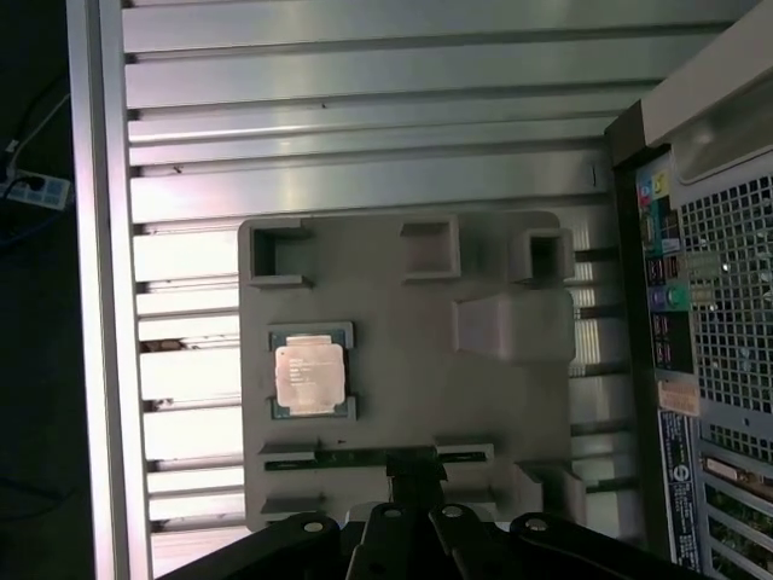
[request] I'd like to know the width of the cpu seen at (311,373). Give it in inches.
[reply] ~1.7 in
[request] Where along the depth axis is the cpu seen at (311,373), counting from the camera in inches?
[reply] ~11.8 in
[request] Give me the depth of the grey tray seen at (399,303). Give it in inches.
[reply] ~12.6 in
